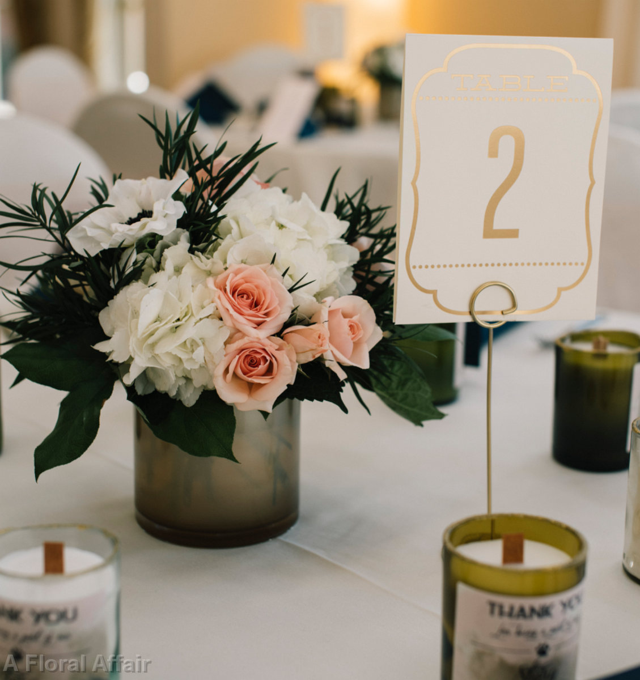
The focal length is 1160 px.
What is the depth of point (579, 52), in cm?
67.4
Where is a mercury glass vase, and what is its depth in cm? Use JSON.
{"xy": [221, 484], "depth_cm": 72.1}
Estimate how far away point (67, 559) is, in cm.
56.6
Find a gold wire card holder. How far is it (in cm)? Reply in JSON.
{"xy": [490, 364], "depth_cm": 70.7}
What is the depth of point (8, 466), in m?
0.858
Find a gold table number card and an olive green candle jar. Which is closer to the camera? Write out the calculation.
Gold table number card: pixel (501, 175), depth ≈ 67.6 cm
Olive green candle jar: pixel (436, 364), depth ≈ 99.5 cm
Compare the depths: 67.6 < 99.5
Closer: gold table number card
